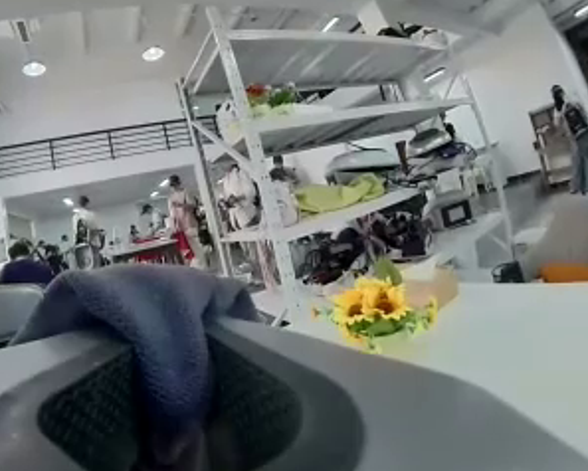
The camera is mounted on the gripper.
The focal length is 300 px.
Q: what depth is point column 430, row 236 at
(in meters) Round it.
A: 1.74 m
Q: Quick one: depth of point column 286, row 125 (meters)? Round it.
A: 1.17 m
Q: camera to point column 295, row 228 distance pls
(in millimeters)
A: 1163 mm
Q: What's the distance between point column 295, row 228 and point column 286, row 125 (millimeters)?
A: 408 mm
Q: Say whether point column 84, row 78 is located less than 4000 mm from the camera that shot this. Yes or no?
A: no
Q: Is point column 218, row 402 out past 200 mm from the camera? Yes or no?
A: no
